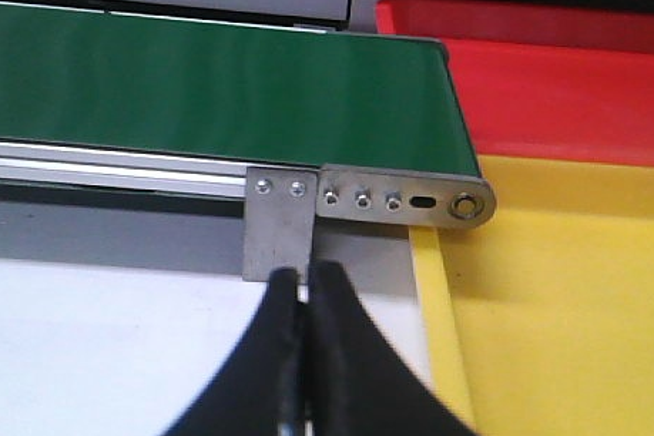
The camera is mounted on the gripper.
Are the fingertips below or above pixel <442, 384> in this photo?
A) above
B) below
A
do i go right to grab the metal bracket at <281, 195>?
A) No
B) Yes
A
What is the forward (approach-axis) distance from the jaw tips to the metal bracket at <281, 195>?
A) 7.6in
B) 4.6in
A
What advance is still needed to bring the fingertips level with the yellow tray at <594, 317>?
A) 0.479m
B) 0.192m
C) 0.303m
B
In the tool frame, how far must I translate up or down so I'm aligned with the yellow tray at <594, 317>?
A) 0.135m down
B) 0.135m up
A
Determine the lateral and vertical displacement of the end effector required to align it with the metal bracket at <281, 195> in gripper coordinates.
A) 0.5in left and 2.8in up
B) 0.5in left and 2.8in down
B
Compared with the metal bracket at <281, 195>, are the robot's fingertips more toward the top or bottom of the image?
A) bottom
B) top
A
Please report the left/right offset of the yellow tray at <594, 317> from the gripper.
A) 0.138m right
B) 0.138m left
A
